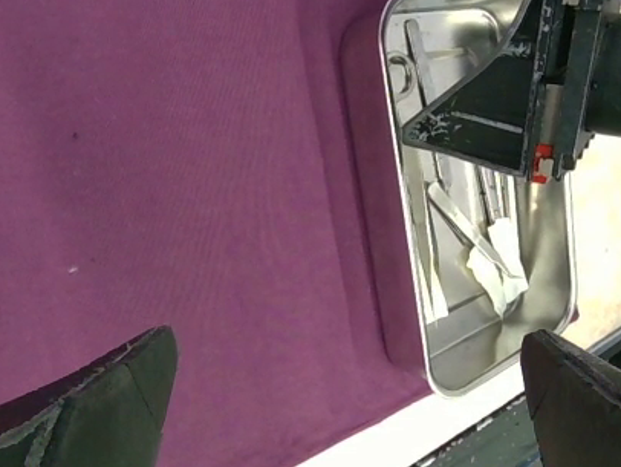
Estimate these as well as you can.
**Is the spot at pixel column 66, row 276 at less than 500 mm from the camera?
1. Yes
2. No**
1. Yes

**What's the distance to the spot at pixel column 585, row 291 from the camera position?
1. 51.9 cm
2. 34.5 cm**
1. 51.9 cm

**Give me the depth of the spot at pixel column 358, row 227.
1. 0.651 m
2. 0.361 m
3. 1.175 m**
2. 0.361 m

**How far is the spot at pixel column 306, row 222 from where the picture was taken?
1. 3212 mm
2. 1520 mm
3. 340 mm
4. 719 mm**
3. 340 mm

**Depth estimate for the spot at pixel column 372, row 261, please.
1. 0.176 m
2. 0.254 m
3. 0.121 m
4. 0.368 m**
4. 0.368 m

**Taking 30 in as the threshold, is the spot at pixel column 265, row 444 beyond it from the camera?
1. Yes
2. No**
2. No

